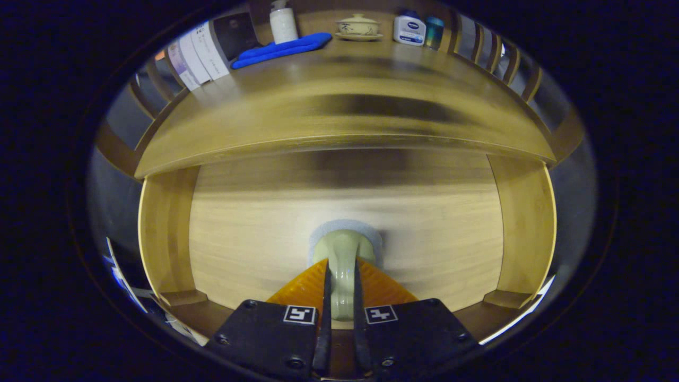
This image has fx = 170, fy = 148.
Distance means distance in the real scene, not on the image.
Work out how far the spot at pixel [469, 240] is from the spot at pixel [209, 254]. Approximately 37.1 cm.
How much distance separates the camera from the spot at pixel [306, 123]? The spot at pixel [306, 123] sits about 10.1 cm away.
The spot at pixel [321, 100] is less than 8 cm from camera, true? no
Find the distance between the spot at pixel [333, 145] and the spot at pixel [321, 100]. I get 4.9 cm.
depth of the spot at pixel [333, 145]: About 10.0 cm.
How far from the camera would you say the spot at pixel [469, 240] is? The camera is 17.8 cm from the spot at pixel [469, 240].
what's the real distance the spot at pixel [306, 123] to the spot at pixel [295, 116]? It comes to 1.3 cm.
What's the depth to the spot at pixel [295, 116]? Roughly 10.4 cm from the viewpoint.
